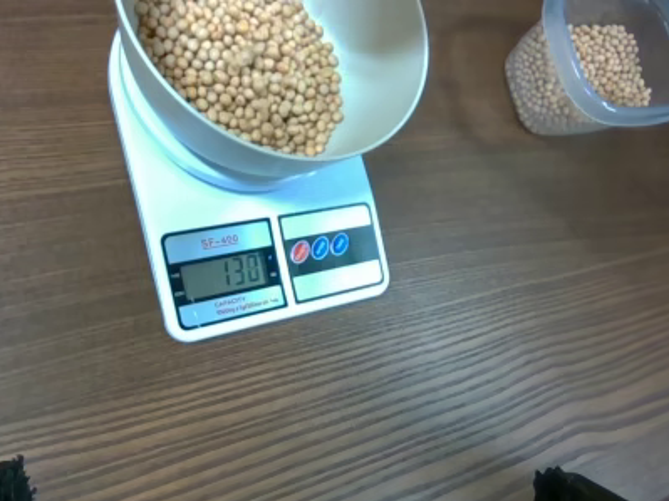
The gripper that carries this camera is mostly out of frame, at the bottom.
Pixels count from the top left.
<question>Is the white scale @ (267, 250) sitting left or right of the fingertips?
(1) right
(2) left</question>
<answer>2</answer>
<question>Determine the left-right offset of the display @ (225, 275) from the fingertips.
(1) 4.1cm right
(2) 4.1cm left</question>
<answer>2</answer>
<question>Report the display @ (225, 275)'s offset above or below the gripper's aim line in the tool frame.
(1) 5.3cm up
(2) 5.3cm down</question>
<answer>2</answer>
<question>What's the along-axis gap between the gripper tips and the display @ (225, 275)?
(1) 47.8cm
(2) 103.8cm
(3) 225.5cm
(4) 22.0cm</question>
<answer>4</answer>
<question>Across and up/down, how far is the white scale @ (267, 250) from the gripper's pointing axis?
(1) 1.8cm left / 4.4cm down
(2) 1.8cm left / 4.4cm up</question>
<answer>1</answer>
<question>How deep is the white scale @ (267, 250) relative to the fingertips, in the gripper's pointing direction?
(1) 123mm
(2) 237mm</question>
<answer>2</answer>
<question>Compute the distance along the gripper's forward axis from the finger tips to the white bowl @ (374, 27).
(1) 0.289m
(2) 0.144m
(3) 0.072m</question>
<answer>1</answer>
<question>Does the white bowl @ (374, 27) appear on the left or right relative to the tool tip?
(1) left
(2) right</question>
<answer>2</answer>
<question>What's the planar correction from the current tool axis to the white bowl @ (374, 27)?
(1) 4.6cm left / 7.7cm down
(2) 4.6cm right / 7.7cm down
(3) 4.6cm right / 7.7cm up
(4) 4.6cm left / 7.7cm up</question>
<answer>3</answer>
